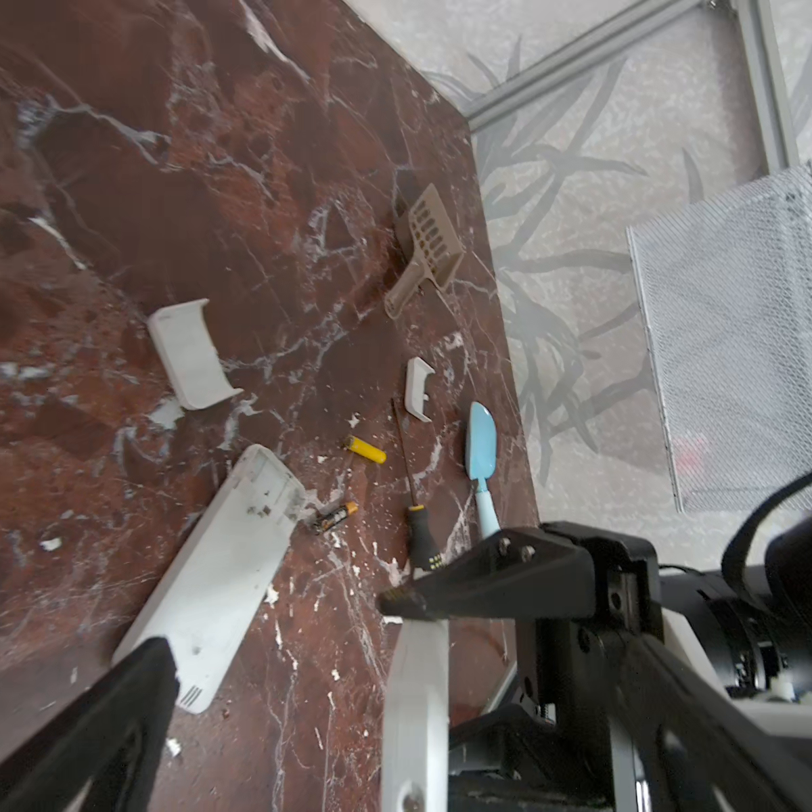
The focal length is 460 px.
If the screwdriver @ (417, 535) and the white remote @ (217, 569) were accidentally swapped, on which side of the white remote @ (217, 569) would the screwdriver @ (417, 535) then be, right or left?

Left.

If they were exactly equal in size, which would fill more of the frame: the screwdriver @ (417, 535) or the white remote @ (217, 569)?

The white remote.

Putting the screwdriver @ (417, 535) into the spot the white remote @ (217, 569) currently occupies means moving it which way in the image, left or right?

Left.

